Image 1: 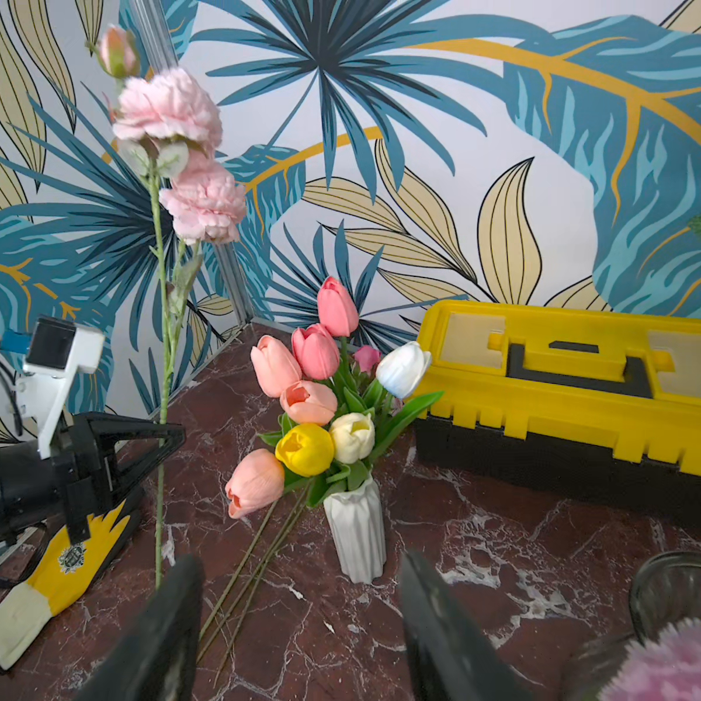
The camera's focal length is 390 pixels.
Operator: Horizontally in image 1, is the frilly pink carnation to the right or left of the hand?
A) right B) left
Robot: B)
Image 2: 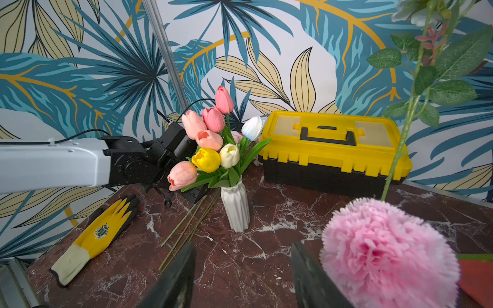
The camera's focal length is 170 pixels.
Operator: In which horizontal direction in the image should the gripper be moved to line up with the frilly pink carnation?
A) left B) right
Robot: B)
